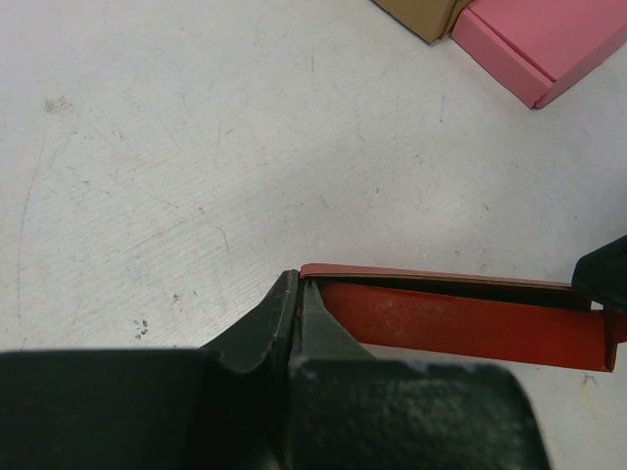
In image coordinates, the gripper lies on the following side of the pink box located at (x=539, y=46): left.
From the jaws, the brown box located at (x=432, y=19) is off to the right as seen in the photo.
